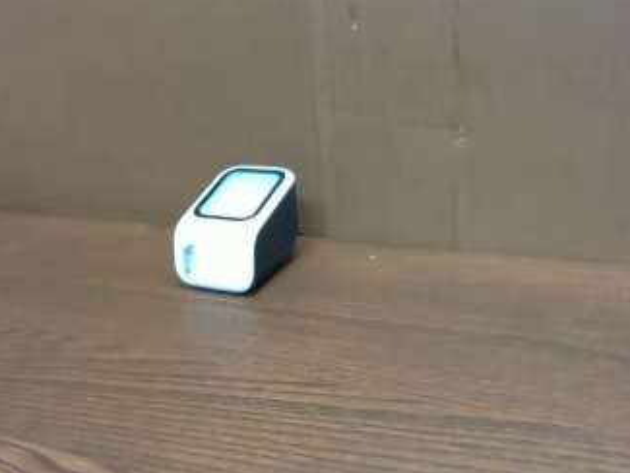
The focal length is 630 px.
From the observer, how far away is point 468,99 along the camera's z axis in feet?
1.94

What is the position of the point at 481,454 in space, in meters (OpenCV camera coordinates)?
(0.099, 0.129, 0.361)

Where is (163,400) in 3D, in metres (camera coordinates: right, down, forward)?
(-0.107, 0.116, 0.441)

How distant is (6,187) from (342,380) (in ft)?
2.37

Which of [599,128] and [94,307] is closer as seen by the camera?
[599,128]

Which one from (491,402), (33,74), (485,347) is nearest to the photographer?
(491,402)

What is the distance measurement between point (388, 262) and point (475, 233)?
93 mm

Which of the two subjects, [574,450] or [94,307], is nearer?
[574,450]

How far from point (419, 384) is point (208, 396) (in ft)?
0.49

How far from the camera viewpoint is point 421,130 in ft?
2.04

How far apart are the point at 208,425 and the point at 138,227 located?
43.1 cm

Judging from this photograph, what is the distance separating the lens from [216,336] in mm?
522

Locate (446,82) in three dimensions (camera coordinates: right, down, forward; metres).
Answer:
(0.124, -0.143, 0.593)

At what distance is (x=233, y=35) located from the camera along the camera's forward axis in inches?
26.59

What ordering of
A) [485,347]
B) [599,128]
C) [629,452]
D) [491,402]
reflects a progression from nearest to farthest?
1. [629,452]
2. [491,402]
3. [485,347]
4. [599,128]

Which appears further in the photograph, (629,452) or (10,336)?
(10,336)

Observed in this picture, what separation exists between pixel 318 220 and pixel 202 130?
17.2 centimetres

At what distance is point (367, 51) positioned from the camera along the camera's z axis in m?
0.62

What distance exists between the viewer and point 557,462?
35.0 centimetres

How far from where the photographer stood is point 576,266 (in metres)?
0.58

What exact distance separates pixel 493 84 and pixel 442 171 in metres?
0.10

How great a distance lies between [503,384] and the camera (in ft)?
1.39

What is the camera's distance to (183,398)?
442 millimetres
